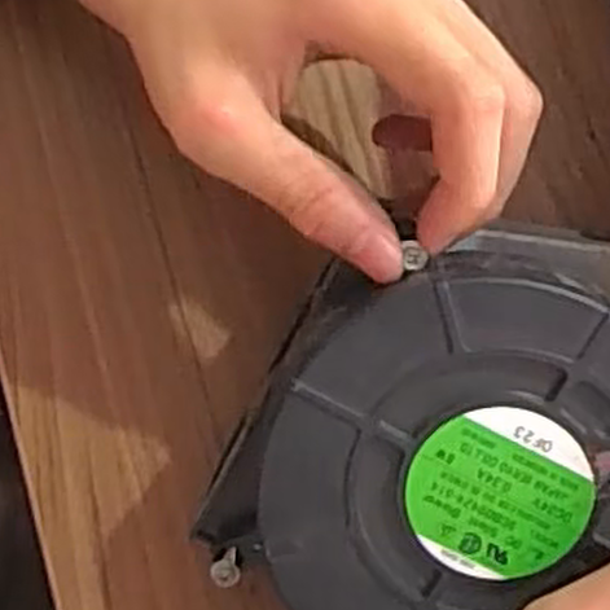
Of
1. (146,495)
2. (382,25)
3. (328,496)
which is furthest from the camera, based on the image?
(146,495)

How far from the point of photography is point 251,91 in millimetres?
261

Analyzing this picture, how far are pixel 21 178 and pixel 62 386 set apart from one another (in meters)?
0.08

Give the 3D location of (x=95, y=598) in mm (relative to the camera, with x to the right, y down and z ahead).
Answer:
(-69, 97, 331)

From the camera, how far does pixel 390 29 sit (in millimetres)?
239

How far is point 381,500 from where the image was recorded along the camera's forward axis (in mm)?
264

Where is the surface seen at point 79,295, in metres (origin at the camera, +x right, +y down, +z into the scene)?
(-0.078, -0.003, 0.347)

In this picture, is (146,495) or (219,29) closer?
(219,29)

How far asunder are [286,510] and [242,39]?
4.88 inches

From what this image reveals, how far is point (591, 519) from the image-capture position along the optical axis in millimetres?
260

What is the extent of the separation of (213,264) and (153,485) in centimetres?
7.7

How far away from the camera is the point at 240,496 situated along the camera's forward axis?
0.993ft

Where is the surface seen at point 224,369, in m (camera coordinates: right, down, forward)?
(-0.027, 0.022, 0.339)

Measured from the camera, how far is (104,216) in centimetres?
35.1

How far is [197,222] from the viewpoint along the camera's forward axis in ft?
1.13

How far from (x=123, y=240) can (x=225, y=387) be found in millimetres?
63

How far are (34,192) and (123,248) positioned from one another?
0.04m

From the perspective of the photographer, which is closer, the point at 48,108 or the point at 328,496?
the point at 328,496

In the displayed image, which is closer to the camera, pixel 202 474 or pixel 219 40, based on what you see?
pixel 219 40

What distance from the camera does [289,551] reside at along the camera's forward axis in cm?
27.0

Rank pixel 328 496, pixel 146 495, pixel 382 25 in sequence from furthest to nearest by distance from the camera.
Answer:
pixel 146 495 → pixel 328 496 → pixel 382 25

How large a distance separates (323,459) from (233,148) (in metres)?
0.09

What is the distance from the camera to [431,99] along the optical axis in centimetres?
23.9
